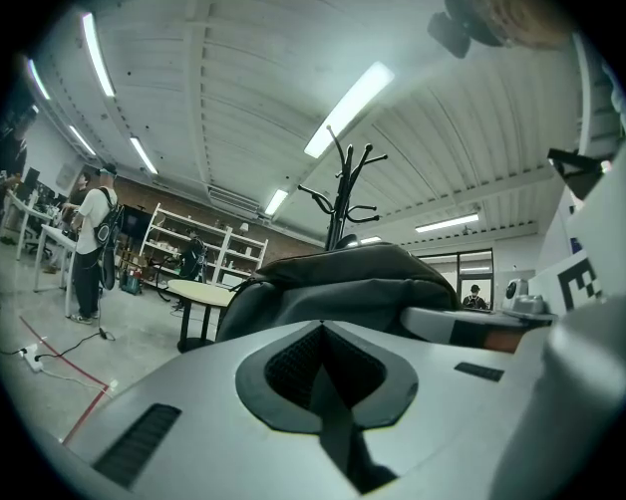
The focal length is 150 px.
range to the surface at (419, 139):
1.3 m.
the surface at (261, 210) farther than the surface at (376, 190) by:
1.5 m.
the surface at (398, 221) camera range:
2.9 m.
distance from camera to the surface at (410, 158):
1.6 m.
closest between the surface at (322, 130) and the surface at (238, 341):
The surface at (238, 341).
